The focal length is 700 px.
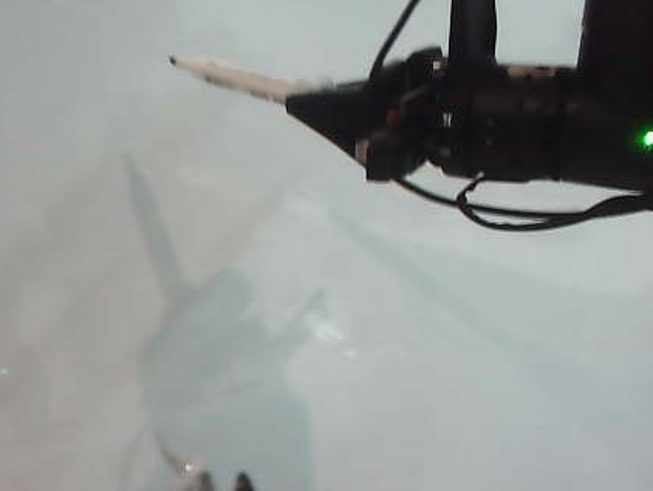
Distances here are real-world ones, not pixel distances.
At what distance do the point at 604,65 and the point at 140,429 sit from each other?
428 mm

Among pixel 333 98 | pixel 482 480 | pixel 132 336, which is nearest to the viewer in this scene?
pixel 333 98

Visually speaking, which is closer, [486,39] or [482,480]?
[486,39]

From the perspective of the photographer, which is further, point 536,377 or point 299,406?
point 536,377

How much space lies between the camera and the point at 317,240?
0.602m

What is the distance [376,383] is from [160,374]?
19.9 cm

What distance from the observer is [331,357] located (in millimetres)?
623

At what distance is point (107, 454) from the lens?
1.816 feet

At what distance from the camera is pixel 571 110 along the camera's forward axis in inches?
13.17

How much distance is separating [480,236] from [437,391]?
0.497 ft

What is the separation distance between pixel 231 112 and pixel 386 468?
13.97 inches

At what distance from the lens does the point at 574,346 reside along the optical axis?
0.737 meters

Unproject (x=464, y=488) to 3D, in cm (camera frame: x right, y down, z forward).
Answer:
(13.4, 23.6, 70.4)

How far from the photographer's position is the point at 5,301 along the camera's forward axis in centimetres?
50.6

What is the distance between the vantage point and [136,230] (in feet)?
1.763

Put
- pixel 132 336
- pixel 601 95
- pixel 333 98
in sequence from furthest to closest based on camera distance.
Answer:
1. pixel 132 336
2. pixel 333 98
3. pixel 601 95

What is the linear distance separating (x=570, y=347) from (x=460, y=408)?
0.138 meters

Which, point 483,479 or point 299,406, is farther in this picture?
point 483,479

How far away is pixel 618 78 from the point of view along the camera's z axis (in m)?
0.322

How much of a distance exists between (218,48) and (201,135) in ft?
0.228

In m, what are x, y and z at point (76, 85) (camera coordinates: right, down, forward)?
(-0.184, -0.117, 0.505)

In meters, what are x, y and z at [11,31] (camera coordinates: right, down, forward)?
(-0.223, -0.151, 0.483)

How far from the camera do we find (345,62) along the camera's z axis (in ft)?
1.936
